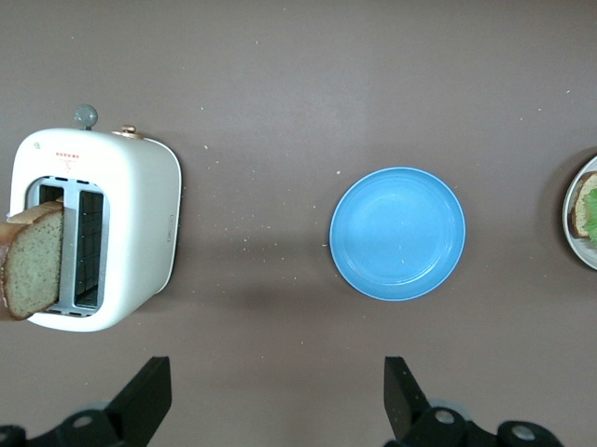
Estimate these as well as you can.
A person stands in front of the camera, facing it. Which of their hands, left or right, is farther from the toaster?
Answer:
left
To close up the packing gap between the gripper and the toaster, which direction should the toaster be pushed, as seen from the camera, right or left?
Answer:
right
